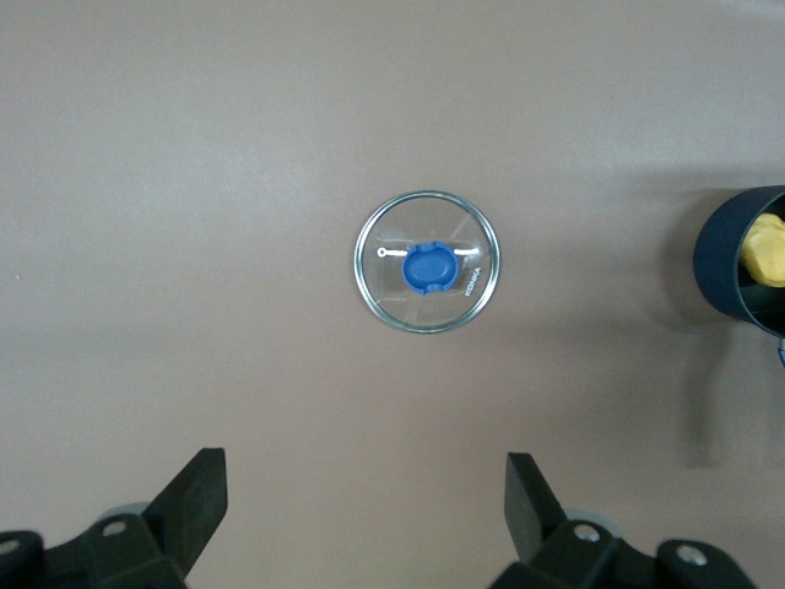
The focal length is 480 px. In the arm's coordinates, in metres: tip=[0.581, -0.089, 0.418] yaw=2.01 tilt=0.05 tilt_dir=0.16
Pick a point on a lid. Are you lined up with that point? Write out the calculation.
Lid: at (426, 252)
Going straight down, the gripper lands at: (393, 303)
Gap right in the picture ≈ 0.038 m
Gap up in the picture ≈ 0.064 m
Picture right, in the arm's axes = (cos(yaw), sin(yaw)) = (cos(2.01), sin(2.01)) = (-0.425, 0.905)
Picture up, in the arm's axes = (-sin(yaw), cos(yaw)) = (-0.905, -0.425)
Move = gap right · picture right + gap up · picture up = 0.038 · (-0.425, 0.905) + 0.064 · (-0.905, -0.425) = (-0.074, 0.007) m
Goal = tip + move = (0.581, -0.089) + (-0.074, 0.007) = (0.507, -0.082) m
Length of the move = √((-0.074)² + 0.007²) = 0.074 m
Lined up (within 0.02 m)? 0.074 ≥ 0.02, so no
